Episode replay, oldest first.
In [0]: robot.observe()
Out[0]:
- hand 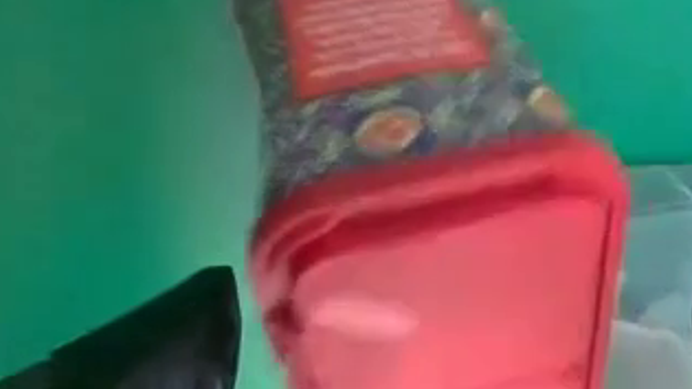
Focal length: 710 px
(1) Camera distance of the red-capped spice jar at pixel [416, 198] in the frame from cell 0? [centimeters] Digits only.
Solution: 7.5
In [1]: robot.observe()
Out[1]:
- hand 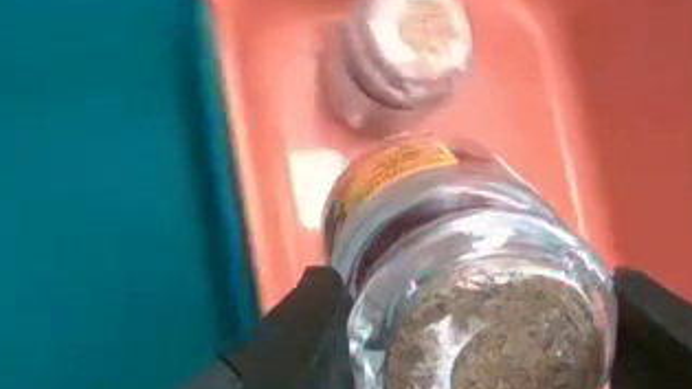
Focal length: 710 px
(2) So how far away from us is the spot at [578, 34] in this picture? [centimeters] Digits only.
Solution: 25.5
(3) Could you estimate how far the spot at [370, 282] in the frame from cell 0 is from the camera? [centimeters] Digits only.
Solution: 7.8
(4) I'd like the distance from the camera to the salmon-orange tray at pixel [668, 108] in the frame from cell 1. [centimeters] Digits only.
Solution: 22.3
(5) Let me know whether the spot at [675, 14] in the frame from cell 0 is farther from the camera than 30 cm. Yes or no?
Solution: no
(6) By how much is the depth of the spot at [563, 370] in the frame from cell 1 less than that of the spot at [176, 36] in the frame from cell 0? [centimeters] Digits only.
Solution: 5.6
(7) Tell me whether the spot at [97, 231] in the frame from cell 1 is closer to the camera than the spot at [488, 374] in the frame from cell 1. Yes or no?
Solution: no
